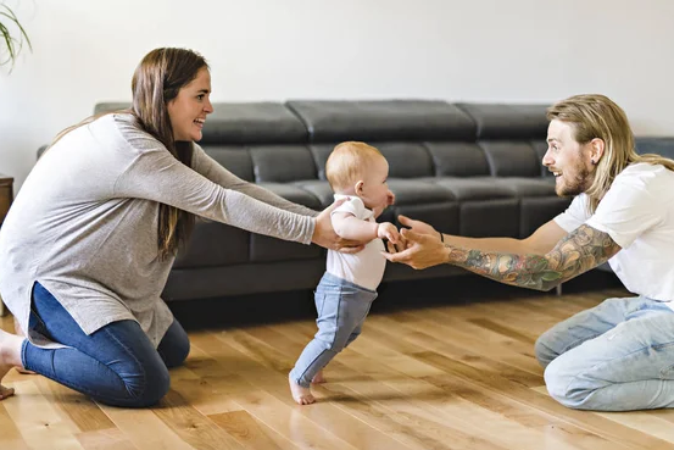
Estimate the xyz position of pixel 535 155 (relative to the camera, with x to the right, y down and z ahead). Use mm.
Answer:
(1041, -364, 5017)

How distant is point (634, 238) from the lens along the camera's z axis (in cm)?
270

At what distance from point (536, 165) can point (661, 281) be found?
2.26m

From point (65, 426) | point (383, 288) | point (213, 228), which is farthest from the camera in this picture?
point (383, 288)

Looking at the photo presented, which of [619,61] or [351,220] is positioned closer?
[351,220]

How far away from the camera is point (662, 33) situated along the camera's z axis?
5906mm

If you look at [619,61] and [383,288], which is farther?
[619,61]

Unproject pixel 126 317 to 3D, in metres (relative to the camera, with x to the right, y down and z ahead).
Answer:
(-0.62, 0.27, 2.82)

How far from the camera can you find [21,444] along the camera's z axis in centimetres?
247

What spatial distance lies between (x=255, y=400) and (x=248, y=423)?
8.8 inches

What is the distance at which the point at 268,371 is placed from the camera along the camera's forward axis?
3206 millimetres

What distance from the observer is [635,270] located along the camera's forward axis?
111 inches

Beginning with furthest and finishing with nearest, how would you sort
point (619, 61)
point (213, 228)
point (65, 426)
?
point (619, 61) → point (213, 228) → point (65, 426)

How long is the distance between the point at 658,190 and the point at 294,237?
1051 millimetres

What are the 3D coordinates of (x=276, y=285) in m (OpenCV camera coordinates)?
(-0.25, 0.25, 3.90)

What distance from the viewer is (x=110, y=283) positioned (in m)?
2.85

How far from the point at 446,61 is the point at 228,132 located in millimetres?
1585

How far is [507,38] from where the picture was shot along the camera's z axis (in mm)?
5509

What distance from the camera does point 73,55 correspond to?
4490 mm

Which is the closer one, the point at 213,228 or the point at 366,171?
the point at 366,171

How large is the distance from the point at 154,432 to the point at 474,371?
3.77 feet

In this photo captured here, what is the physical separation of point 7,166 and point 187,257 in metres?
1.29

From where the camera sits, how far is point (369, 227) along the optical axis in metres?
2.70
